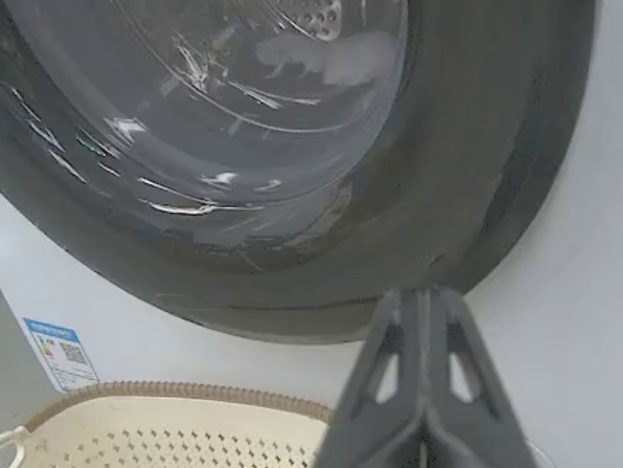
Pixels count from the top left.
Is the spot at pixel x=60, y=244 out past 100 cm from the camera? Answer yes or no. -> No.
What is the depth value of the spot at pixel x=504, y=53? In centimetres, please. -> ~31.5 cm.
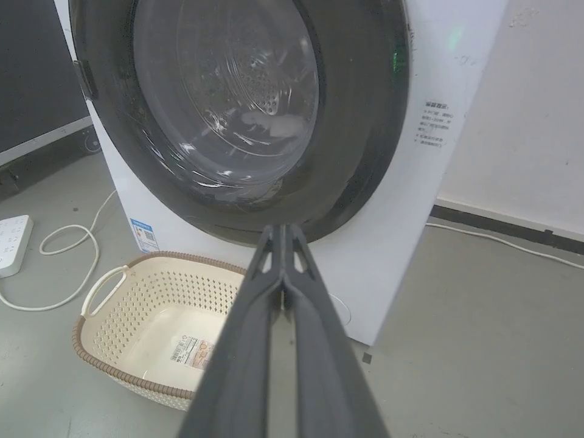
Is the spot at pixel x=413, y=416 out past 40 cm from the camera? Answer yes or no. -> Yes.
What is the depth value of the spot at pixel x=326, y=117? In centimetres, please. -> ~33.0 cm.
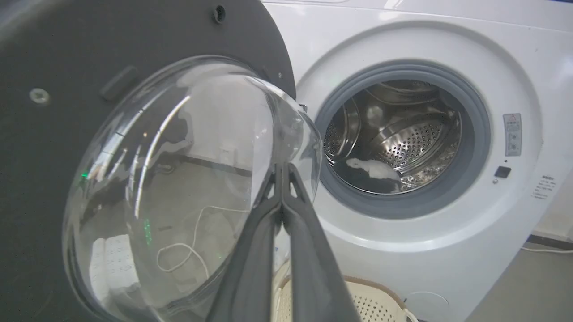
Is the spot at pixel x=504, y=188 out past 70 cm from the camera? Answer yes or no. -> No.
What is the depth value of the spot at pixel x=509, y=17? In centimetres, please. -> ~30.6 cm.
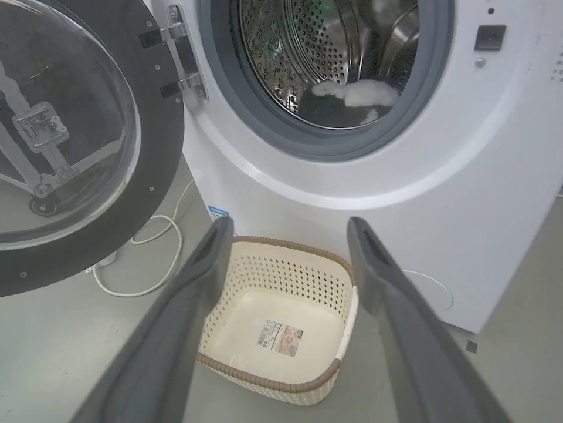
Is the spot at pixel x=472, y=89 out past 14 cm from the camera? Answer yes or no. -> Yes.
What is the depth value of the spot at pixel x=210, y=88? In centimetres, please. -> ~48.5 cm.
